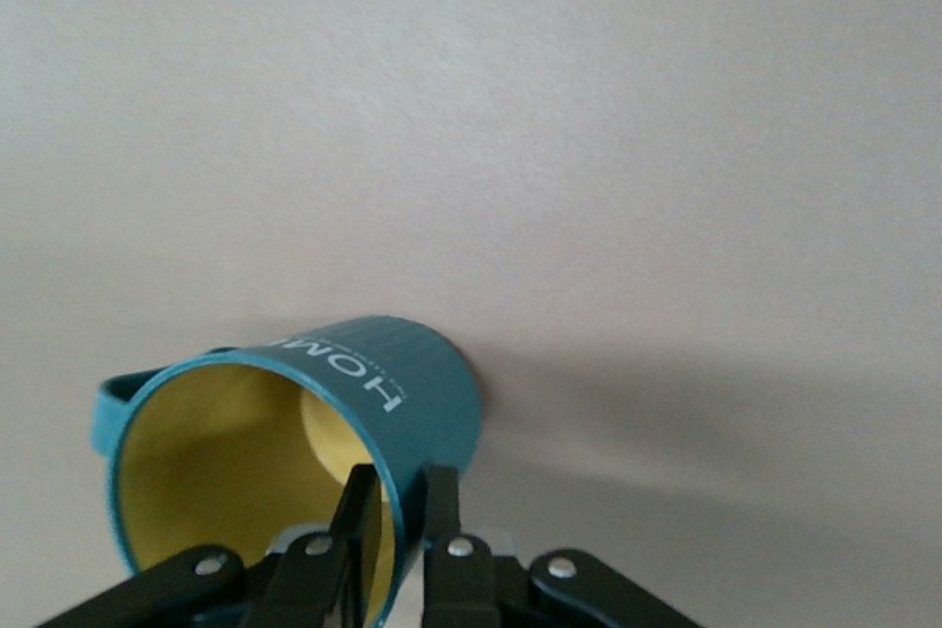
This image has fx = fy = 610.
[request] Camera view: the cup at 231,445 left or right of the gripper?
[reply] left
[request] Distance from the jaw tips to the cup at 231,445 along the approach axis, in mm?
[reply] approx. 50 mm
